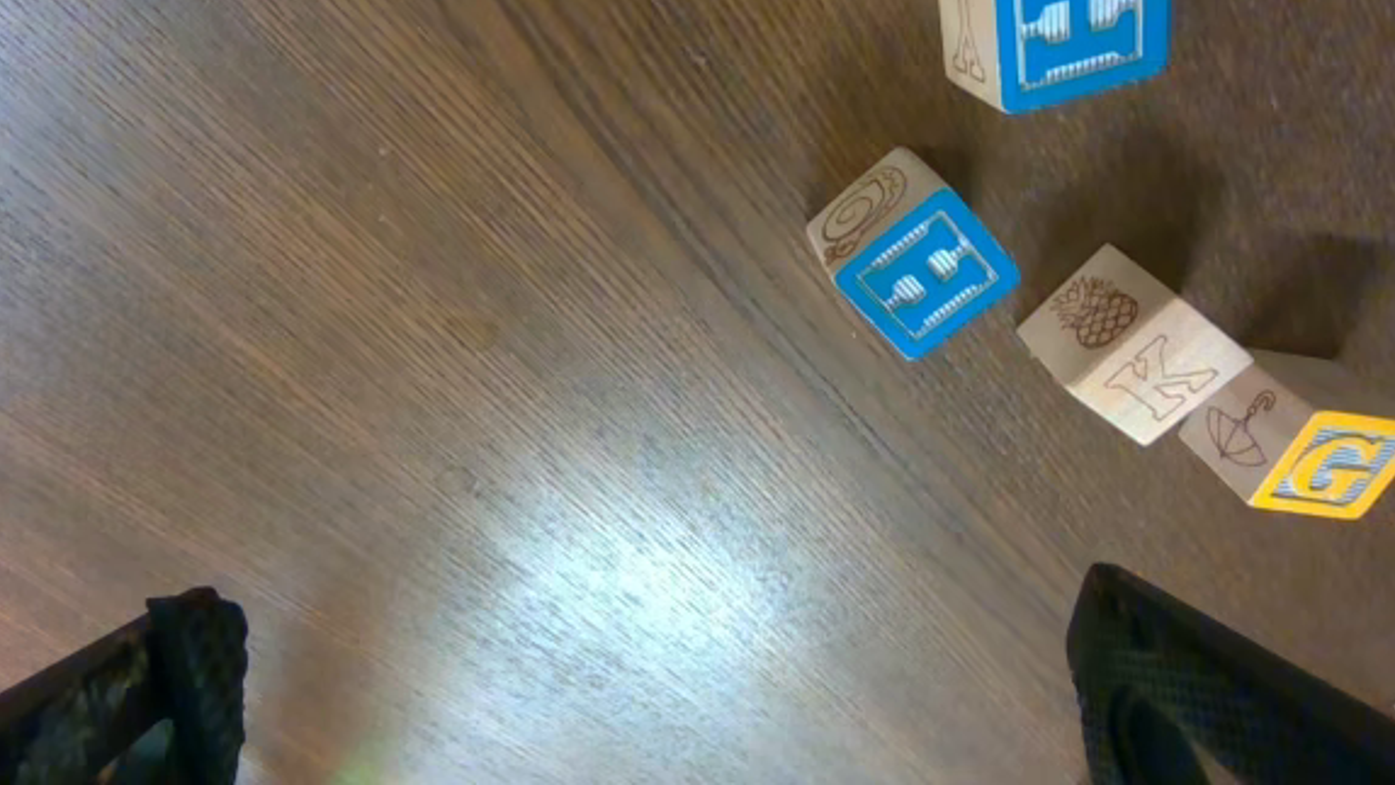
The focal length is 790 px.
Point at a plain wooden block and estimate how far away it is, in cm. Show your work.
Location: (1131, 348)
Edge pixels: (1087, 402), (1175, 296)
Size in the image = sqrt((1175 - 1087)^2 + (402 - 296)^2) = 138 px
Real size: about 2.9 cm
Depth = focal length * real size / size in the image = 790 * 2.9 / 138 = 16.6 cm
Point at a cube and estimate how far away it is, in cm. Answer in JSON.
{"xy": [1299, 433], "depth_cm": 18.6}
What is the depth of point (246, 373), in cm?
21.4
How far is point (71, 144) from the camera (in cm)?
18.3
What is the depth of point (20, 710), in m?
0.06
